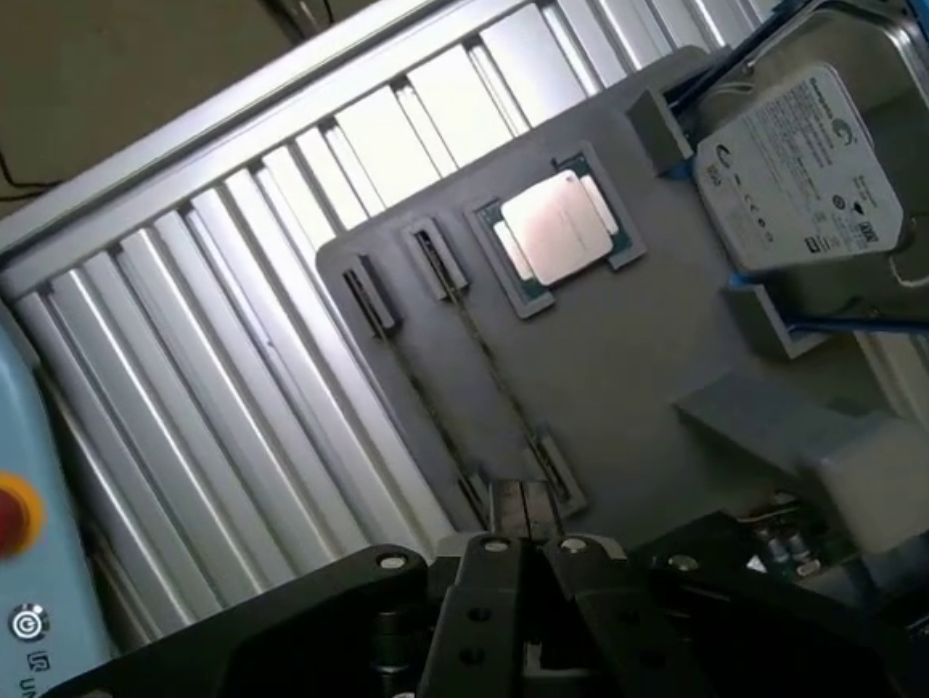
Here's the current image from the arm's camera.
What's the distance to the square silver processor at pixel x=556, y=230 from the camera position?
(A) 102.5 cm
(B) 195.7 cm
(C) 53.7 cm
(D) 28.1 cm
(D)
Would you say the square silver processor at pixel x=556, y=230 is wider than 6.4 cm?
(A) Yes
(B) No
(B)
